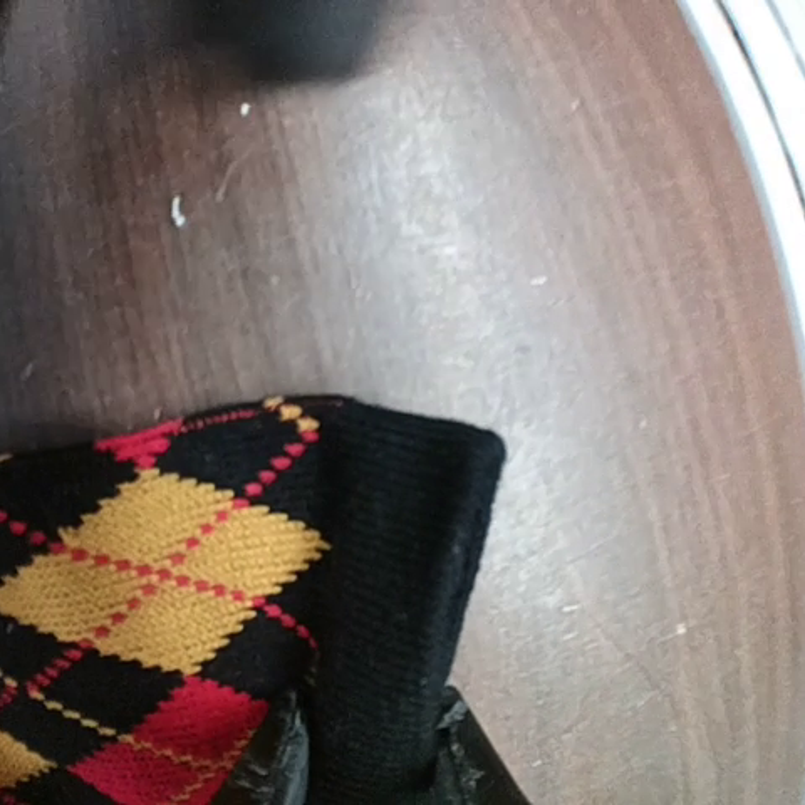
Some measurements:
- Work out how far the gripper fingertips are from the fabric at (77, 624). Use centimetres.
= 5.3
